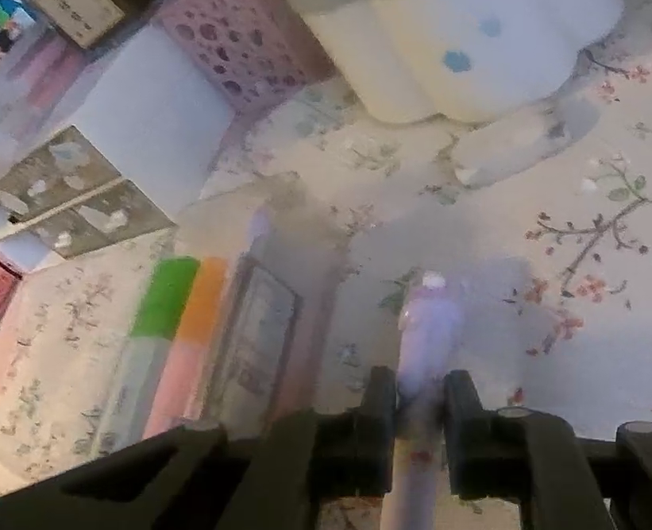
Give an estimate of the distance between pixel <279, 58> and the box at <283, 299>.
19.6 centimetres
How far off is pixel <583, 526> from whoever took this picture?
6.0 centimetres
